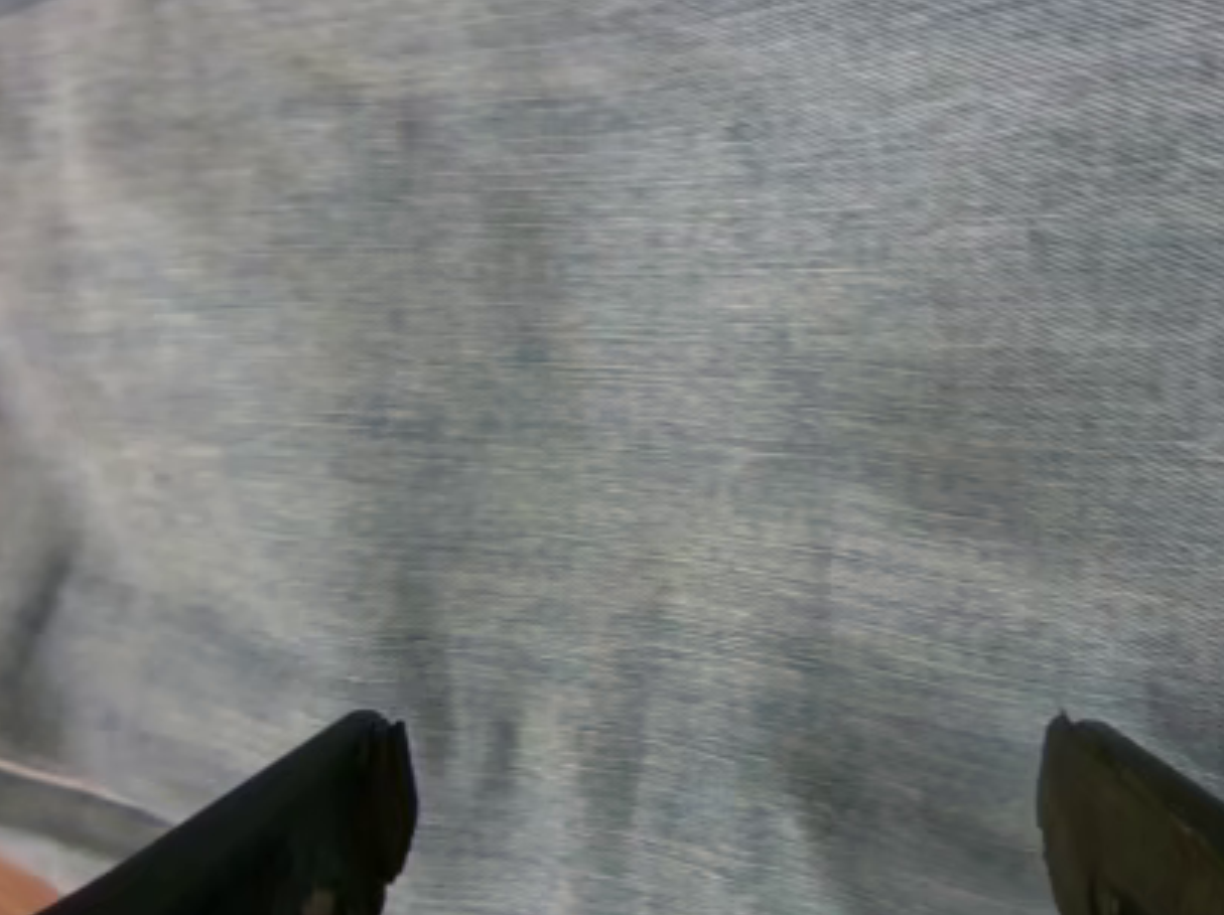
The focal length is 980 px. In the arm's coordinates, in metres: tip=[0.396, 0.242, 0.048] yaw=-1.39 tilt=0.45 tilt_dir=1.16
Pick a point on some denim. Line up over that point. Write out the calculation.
Denim: pixel (735, 315)
Spot straight below the gripper: (872, 564)
Gap right in the image ≈ -0.023 m
Gap up in the image ≈ 0.038 m
Image right, in the arm's axes = (cos(yaw), sin(yaw)) = (cos(-1.39), sin(-1.39)) = (0.180, -0.984)
Image up, in the arm's axes = (-sin(yaw), cos(yaw)) = (0.984, 0.180)
Move = gap right × image right + gap up × image up = -0.023 × (0.180, -0.984) + 0.038 × (0.984, 0.180) = (0.033, 0.029) m
Goal = tip + move = (0.396, 0.242) + (0.033, 0.029) = (0.429, 0.271) m
Length of the move = √(0.033² + 0.029²) = 0.044 m
Lined up already (within 0.02 m)? 0.044 ≥ 0.02, so no
